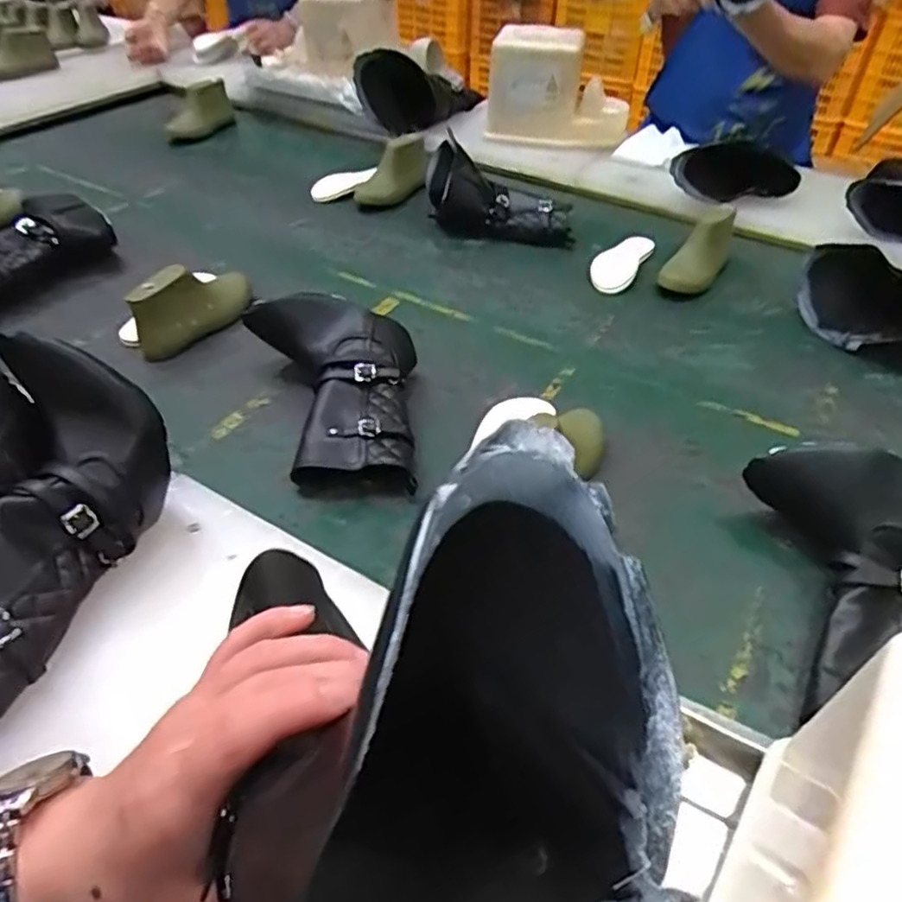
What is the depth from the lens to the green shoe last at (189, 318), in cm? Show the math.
Opposite edges: (137, 338), (246, 277)
Real span across the view ≈ 14.9 cm
Span in the image = √((246 - 137)² + (338 - 277)²) = 125 px
Focal length ≈ 680 px
Depth = focal length · real span / span in the image = 680 · 14.9 / 125 = 81.1 cm
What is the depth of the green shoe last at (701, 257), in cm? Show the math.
Opposite edges: (734, 209), (668, 292)
Real span across the view ≈ 15.0 cm
Span in the image = √((734 - 668)² + (292 - 209)²) = 106 px
Depth = focal length · real span / span in the image = 680 · 15.0 / 106 = 96.2 cm
